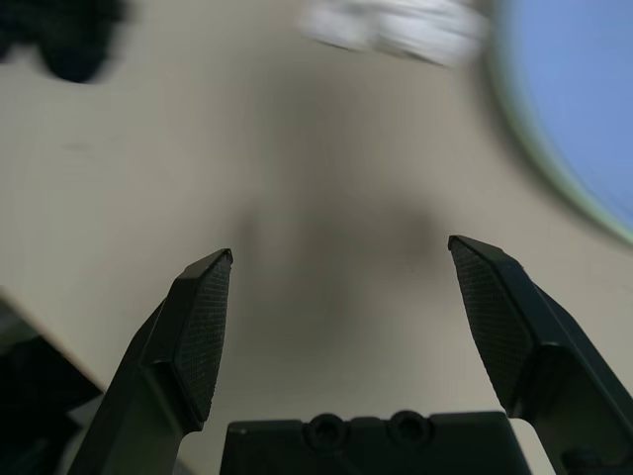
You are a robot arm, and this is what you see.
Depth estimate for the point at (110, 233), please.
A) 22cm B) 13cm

A)

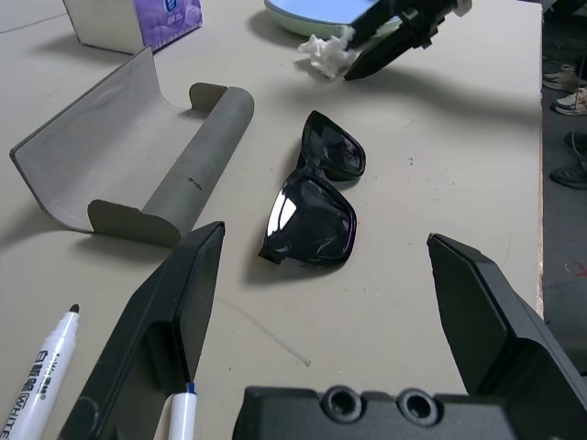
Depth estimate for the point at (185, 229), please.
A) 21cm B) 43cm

A)

